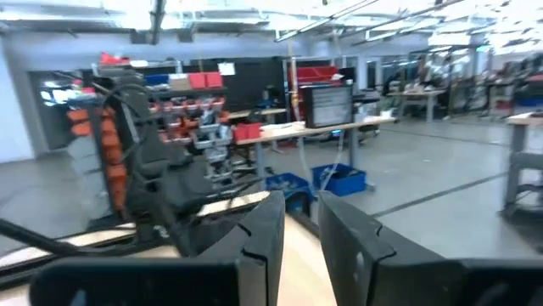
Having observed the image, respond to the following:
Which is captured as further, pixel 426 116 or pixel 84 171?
pixel 426 116

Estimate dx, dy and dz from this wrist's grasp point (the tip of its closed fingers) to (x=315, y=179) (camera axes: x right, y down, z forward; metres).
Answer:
(0.458, 0.257, 2.933)

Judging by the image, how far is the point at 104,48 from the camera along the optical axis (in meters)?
4.664

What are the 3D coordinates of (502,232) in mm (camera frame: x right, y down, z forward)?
(1726, 582, 2044)

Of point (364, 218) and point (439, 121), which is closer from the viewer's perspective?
point (364, 218)

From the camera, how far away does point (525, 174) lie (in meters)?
2.296

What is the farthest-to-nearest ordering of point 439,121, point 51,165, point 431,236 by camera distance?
point 439,121 → point 51,165 → point 431,236

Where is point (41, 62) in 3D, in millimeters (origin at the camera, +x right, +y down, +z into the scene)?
(-3726, -1482, 4379)

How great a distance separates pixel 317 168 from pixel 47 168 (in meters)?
4.292

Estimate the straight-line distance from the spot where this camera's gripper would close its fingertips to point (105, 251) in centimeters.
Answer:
65.8

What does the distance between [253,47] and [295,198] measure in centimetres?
493.1

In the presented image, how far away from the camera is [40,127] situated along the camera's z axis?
4516mm

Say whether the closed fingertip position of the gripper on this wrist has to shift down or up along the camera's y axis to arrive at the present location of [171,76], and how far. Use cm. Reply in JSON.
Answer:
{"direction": "up", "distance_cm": 63.3}

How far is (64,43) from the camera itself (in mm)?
4459

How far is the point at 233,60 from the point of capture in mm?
4813

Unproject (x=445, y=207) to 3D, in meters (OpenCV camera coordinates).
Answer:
(1.558, 0.479, 2.468)

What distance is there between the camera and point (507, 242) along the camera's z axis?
6.337 feet

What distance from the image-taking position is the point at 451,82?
17.388 feet

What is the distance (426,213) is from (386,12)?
13.381 ft

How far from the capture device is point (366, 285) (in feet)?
0.212

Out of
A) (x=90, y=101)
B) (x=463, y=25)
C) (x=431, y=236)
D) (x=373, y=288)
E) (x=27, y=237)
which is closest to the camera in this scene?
(x=373, y=288)

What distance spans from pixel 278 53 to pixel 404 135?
287.7 cm

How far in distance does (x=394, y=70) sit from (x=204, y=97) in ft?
15.048

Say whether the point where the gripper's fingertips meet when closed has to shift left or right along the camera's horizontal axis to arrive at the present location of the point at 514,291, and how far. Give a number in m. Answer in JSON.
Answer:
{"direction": "right", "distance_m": 0.021}

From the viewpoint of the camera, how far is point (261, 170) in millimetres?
2757

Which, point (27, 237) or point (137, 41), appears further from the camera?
point (137, 41)

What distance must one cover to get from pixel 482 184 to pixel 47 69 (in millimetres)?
6307
